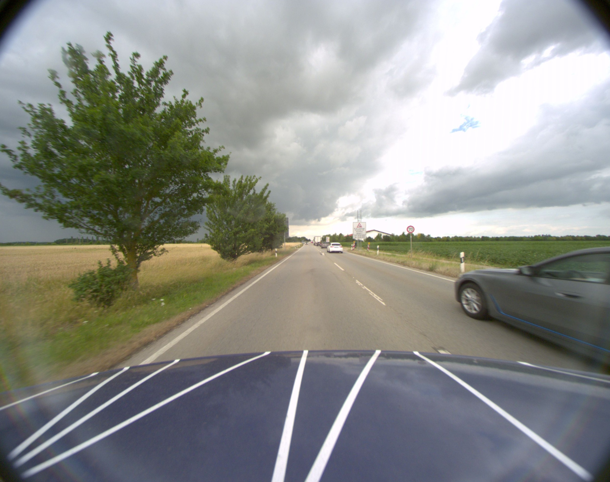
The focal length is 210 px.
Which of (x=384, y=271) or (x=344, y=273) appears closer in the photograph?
(x=344, y=273)

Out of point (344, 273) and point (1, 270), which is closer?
point (344, 273)

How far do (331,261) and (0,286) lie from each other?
17.0 metres

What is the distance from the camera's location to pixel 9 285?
9.83 metres

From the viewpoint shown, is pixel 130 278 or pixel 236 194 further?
pixel 236 194

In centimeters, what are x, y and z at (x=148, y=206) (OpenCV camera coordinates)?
(-548, -129, 745)

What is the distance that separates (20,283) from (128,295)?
9853 millimetres

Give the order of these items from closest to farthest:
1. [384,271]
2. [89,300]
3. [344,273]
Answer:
1. [89,300]
2. [344,273]
3. [384,271]

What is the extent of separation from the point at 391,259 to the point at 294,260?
7.81 meters

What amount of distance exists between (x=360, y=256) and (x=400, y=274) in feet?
40.9

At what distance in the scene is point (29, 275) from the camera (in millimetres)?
11391

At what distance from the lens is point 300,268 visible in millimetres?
13112

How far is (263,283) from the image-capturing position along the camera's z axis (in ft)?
28.5

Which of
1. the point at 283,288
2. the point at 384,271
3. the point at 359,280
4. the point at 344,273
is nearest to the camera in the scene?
the point at 283,288

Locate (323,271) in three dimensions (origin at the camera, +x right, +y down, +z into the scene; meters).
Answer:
(0.95, 1.54, 11.77)

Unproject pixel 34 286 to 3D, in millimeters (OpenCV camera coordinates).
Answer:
(-13040, 2052, 10285)

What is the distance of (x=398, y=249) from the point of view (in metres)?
32.2

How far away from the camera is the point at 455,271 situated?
9.87m

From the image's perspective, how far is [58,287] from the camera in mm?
9851

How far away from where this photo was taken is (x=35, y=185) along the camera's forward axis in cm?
553

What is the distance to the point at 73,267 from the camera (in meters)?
13.9

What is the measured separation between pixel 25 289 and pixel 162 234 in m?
8.38

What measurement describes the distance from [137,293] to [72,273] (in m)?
8.83
